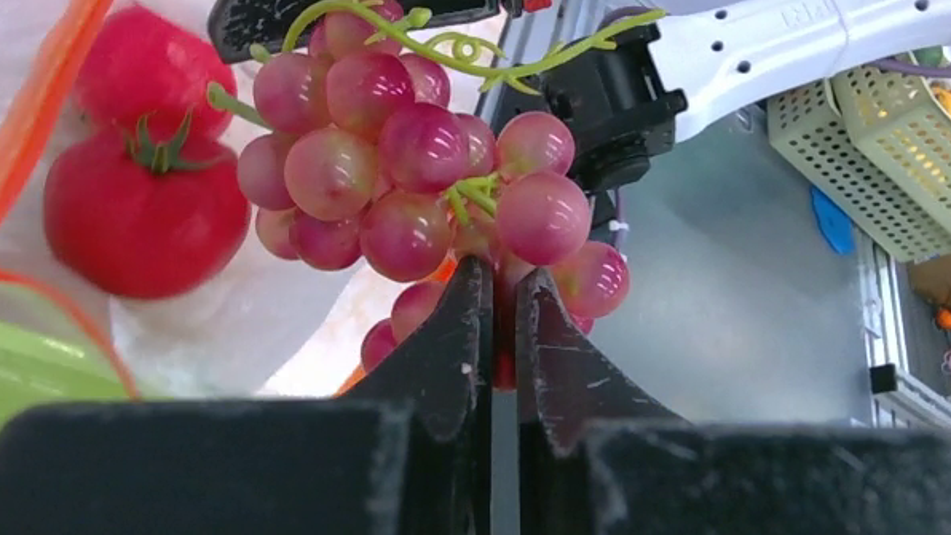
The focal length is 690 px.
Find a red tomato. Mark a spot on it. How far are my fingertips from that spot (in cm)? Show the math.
Where the fingertips would meet: pixel (504, 281), depth: about 14.9 cm
Red tomato: pixel (142, 200), depth: about 28.2 cm
Ahead = object depth - fingertip depth = 28.2 - 14.9 = 13.3 cm
Right of the fingertips: about -14.8 cm
Down from the fingertips: about -1.6 cm
Straight-line distance = sqrt(ahead^2 + right^2 + down^2) = sqrt(13.3^2 + (-14.8)^2 + (-1.6)^2) = 20.0 cm
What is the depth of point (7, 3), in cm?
35.3
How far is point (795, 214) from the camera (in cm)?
76.0
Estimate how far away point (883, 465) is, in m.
0.03
